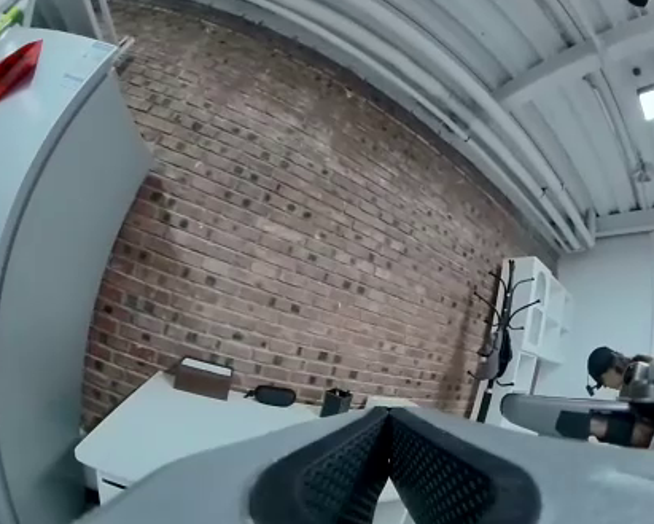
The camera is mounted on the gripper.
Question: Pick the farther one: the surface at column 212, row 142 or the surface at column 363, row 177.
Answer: the surface at column 363, row 177

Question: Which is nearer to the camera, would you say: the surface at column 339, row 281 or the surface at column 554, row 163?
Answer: the surface at column 339, row 281

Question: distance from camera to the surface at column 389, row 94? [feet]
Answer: 4.5ft

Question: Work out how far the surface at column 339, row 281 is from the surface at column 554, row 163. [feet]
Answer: 7.1ft

